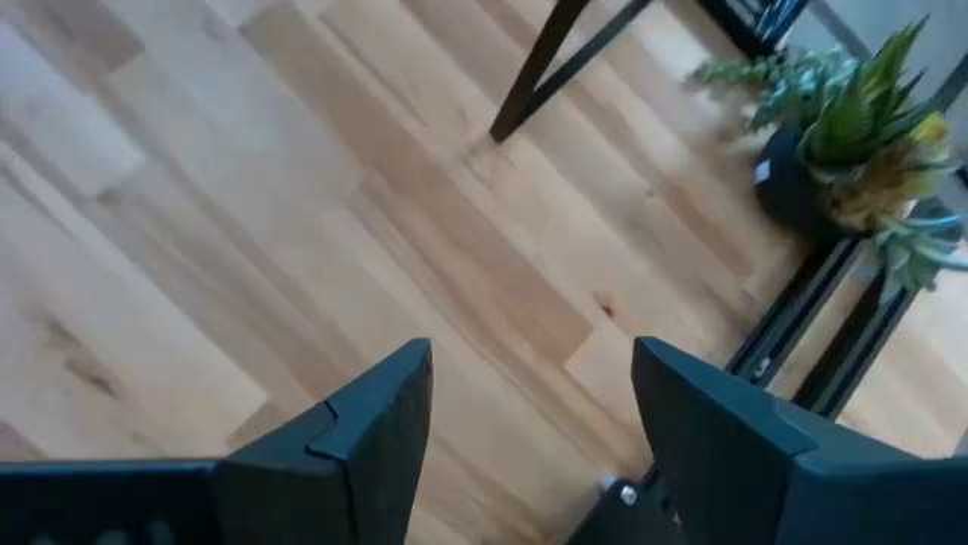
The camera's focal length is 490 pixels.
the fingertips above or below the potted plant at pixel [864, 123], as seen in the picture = Below.
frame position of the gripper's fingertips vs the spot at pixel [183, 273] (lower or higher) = Lower.
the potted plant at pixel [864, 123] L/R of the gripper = Right.
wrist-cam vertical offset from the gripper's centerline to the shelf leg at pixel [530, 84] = 2.3 inches up.
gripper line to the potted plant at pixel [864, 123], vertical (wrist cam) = 1.5 inches up.
